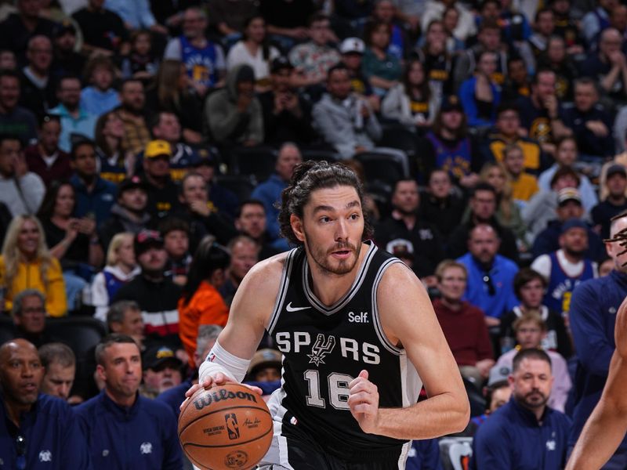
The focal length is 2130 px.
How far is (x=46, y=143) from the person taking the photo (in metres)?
20.4

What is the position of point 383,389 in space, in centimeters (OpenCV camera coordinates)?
(28, 61, 836)

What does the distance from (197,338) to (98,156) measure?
18.2 feet

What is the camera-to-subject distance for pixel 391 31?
28781 mm

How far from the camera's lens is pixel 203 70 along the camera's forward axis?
2503cm

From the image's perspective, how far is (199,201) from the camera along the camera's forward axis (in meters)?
19.6

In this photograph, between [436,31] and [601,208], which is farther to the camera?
[436,31]

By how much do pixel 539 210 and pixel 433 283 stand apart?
12.0 feet

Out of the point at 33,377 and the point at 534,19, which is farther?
the point at 534,19

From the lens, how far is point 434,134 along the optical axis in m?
24.3

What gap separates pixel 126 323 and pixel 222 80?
30.3 feet

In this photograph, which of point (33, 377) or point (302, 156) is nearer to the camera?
point (33, 377)

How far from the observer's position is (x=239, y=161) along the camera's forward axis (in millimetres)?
22719

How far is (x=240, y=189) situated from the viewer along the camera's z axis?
21672 millimetres

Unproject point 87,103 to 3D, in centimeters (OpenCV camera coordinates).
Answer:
(-238, -139, 2244)

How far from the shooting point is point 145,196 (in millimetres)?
19297

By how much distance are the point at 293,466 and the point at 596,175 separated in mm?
17101

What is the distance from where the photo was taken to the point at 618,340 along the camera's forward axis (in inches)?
279

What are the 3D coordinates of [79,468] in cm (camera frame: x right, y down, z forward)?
(-140, 139, 1273)

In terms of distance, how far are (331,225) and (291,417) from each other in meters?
1.07

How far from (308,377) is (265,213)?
11238 mm

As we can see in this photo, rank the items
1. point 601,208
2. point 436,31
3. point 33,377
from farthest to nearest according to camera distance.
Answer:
point 436,31 > point 601,208 > point 33,377

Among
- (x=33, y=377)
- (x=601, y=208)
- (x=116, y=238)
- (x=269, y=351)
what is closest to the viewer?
(x=33, y=377)
